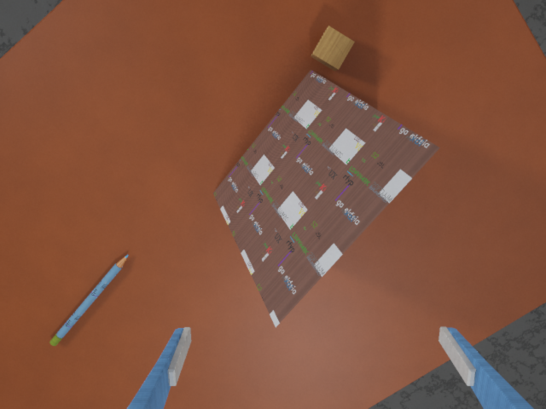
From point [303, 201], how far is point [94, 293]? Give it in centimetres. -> 28 cm
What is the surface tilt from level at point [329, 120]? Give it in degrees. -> 63°
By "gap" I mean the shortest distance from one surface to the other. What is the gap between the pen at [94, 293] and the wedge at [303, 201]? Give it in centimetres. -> 12 cm
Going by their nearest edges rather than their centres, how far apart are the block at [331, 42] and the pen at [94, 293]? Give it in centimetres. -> 28 cm
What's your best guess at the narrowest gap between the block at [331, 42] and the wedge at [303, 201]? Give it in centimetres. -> 1 cm
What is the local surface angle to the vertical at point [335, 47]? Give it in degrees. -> 90°
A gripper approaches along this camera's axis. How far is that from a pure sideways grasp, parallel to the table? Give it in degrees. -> 75°
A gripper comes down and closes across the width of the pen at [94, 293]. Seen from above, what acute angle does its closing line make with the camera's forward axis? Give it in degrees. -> 49°
